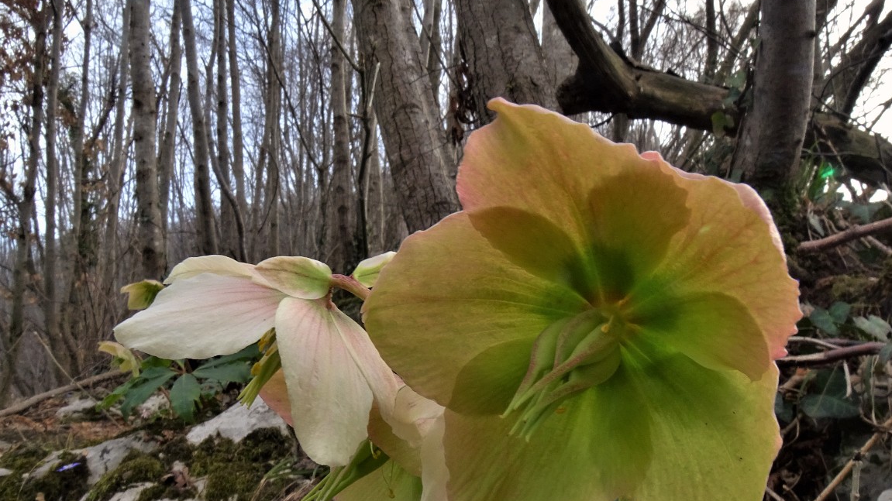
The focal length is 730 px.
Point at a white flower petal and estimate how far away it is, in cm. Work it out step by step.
Position in the image: (201, 318)
Edges: (116, 338), (281, 296)
Size in the image = sqrt((281 - 116)**2 + (338 - 296)**2) = 170 px
True size ~ 3.5 cm
Distance = focal length * true size / size in the image = 730 * 3.5 / 170 = 15.0 cm
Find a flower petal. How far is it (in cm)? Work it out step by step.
Position in the image: (573, 192)
Edges: (471, 138), (669, 244)
Size in the image = sqrt((669 - 471)**2 + (244 - 138)**2) = 225 px
True size ~ 3.9 cm
Distance = focal length * true size / size in the image = 730 * 3.9 / 225 = 12.7 cm
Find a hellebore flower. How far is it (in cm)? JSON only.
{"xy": [590, 336], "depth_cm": 13.8}
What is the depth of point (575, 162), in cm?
12.7
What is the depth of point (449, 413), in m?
0.139
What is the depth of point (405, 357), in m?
0.137
